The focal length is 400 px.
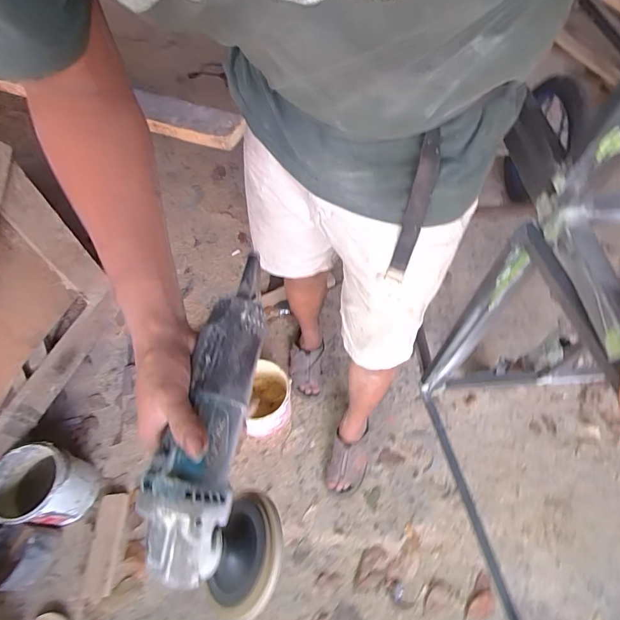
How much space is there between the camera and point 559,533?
3.390ft

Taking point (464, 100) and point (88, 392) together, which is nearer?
point (464, 100)

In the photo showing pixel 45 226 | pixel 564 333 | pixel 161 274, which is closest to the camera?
pixel 161 274

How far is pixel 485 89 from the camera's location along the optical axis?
0.360 m

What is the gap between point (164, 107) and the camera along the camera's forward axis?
567 mm

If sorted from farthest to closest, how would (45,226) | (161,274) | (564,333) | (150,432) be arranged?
(45,226) → (564,333) → (161,274) → (150,432)

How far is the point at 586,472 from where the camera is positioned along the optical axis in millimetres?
1113

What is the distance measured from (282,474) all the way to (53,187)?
95.3cm

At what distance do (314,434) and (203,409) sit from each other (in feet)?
3.087

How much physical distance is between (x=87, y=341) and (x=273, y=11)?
1.169 m

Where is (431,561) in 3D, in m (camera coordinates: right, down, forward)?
(0.326, 0.675, 1.019)

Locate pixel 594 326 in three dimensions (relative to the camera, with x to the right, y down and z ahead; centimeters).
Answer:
(29.8, 1.8, 40.5)

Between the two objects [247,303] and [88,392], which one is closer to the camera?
[247,303]

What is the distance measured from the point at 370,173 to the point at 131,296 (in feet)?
0.985

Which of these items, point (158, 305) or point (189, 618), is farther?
point (189, 618)

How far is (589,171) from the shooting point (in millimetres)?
398

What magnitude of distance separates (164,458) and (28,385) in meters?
0.983

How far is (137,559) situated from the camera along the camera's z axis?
105.5 cm

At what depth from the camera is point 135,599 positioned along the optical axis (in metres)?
1.019

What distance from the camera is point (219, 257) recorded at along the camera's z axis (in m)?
1.562

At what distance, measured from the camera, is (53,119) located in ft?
1.171

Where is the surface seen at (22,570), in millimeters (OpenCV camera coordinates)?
(-696, 634, 954)

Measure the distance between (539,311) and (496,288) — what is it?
1081 mm
